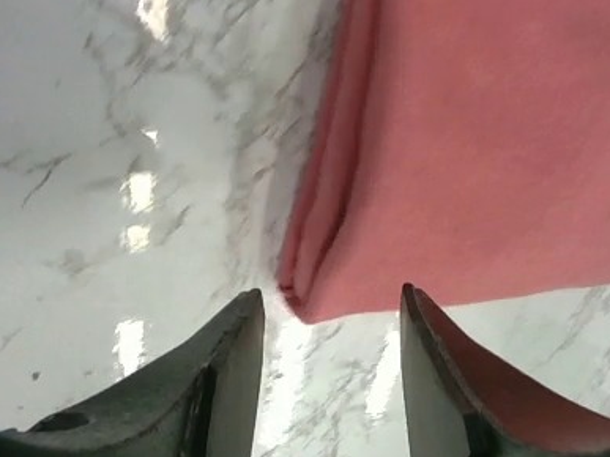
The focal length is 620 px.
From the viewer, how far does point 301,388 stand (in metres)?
0.25

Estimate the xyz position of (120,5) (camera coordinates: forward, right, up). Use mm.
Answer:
(143, -42, 51)

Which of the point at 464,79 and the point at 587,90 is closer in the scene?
the point at 464,79

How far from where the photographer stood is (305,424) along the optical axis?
0.863 ft

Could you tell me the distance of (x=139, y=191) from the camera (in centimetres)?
17.0

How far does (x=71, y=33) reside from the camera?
14.1cm

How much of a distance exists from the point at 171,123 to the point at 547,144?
120 millimetres

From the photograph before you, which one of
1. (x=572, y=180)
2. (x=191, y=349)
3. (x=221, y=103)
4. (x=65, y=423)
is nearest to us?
(x=65, y=423)

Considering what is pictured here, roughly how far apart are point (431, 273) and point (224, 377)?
0.413 feet

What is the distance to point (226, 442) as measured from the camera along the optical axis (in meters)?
0.10

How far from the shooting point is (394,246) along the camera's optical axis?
0.633ft

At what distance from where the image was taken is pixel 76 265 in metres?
0.17

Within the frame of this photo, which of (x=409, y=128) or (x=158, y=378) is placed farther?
(x=409, y=128)

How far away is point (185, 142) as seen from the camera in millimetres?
169

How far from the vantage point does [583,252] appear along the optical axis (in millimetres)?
247

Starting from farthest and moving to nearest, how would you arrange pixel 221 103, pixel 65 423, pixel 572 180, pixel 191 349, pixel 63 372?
pixel 572 180 → pixel 63 372 → pixel 221 103 → pixel 191 349 → pixel 65 423

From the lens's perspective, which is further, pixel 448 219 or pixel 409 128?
pixel 448 219

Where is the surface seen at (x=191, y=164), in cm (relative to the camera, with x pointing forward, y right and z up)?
(17.3, -3.1, 1.8)

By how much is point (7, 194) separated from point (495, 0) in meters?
0.14

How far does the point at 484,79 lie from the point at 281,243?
0.08 m

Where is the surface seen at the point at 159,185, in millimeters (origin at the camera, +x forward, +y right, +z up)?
(172, -40, 12)

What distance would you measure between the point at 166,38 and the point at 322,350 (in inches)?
5.42

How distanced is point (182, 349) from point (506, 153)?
0.423ft
